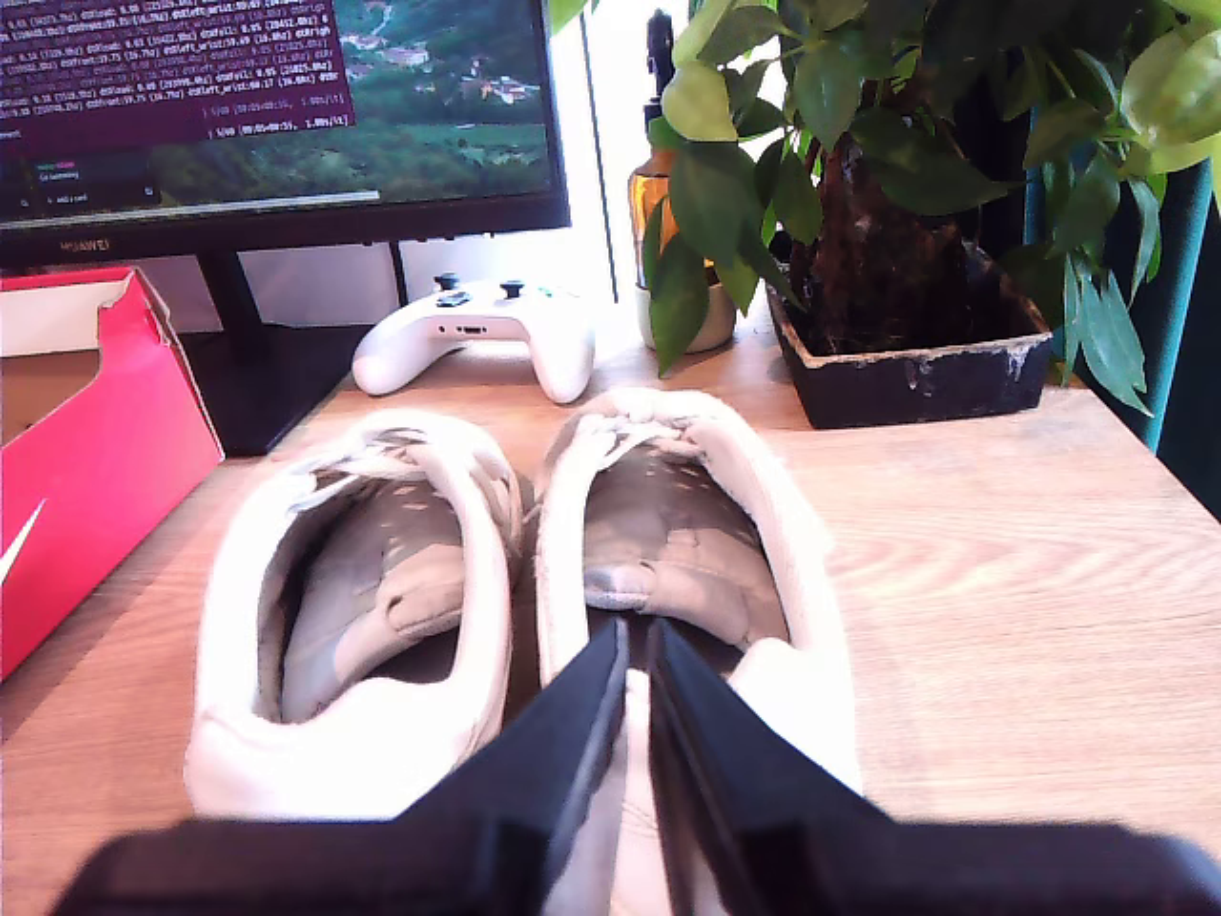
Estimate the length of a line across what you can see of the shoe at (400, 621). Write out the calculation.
Real size ≈ 8.6 cm
Edges: (204, 601), (507, 633)
Apparent size = √((507 − 204)² + (633 − 601)²) = 305 px
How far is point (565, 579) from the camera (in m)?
0.232
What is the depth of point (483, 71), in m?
0.406
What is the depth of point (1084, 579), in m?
0.327
